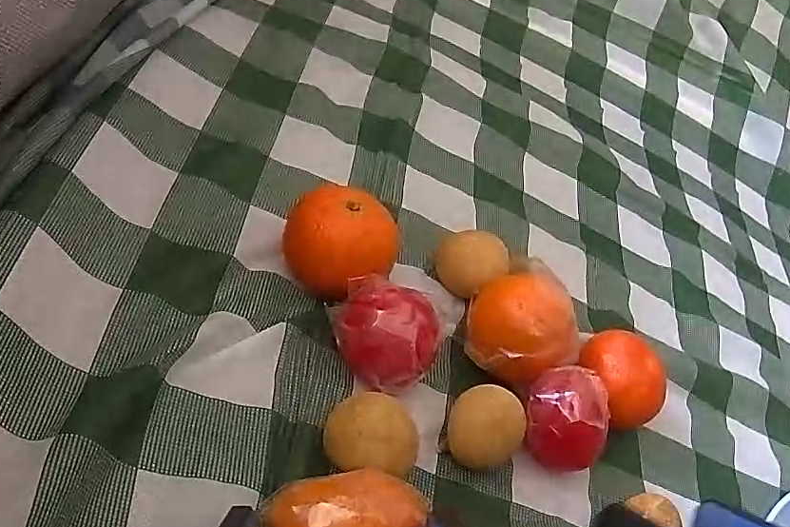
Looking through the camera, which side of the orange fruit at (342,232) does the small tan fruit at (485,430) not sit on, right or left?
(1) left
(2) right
(1)

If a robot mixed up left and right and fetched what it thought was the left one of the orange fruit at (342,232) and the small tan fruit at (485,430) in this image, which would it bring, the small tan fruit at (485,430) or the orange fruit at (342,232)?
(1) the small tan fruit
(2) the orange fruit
(1)

